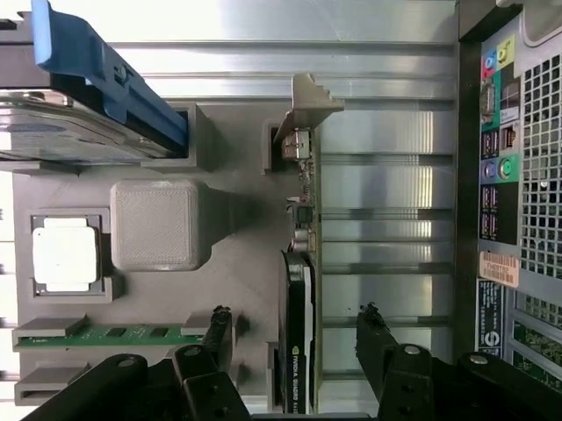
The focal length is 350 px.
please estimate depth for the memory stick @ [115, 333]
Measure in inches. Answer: The camera is 9.1 inches from the memory stick @ [115, 333].
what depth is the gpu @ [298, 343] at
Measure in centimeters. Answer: Maybe 17.0 centimeters.
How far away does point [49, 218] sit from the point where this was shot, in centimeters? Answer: I'd estimate 23.0 centimeters.
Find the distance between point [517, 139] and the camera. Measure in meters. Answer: Its depth is about 0.195 meters.
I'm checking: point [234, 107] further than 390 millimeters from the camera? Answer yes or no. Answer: no
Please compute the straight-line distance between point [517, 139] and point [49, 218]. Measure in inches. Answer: approx 11.7 inches
